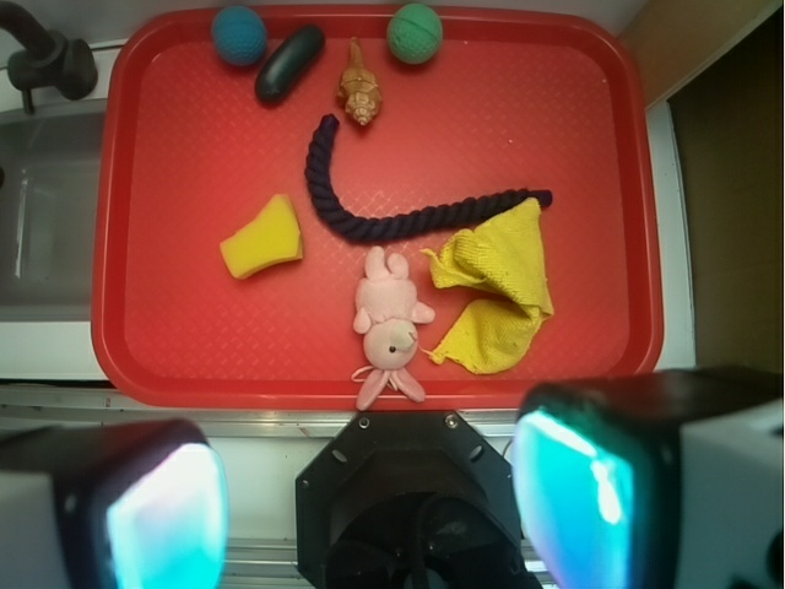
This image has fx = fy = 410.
Can the hand, opened 1 centimetre, get around the pickle? Return a boolean.
False
Compute the real length of the pickle. Answer in cm.
That's around 7 centimetres.
Work out how far the blue ball near (x=239, y=34) is from the shell near (x=358, y=90). Answer in cm.
approx 9 centimetres
